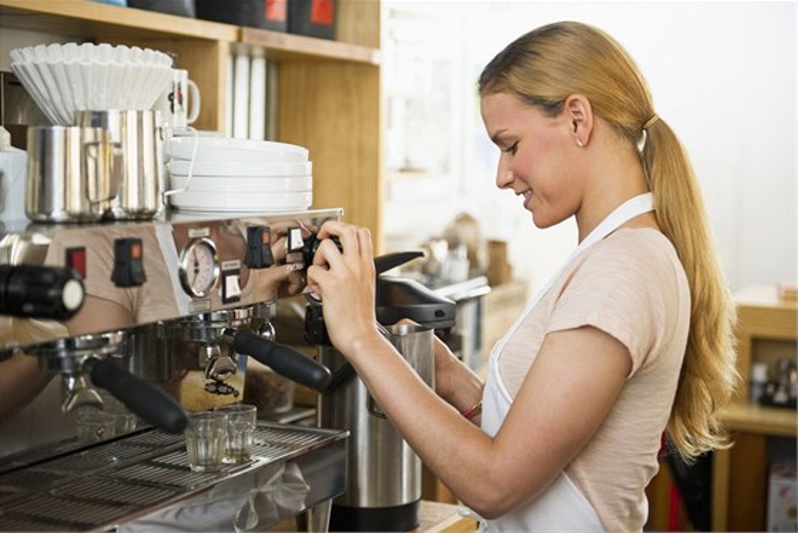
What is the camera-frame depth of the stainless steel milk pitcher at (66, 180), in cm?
123.0
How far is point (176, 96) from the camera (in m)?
1.76
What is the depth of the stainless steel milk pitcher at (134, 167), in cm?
129.6
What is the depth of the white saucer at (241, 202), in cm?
143.0
